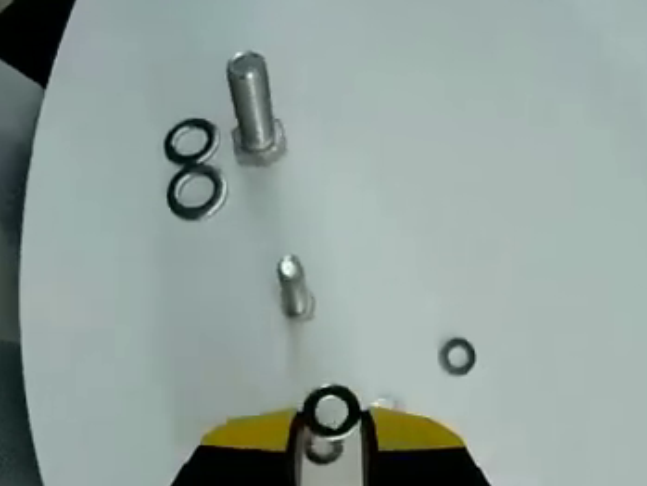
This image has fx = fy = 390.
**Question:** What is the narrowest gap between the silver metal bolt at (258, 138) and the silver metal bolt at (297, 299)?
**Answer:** 3.1 inches.

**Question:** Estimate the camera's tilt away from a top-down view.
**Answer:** 22 deg.

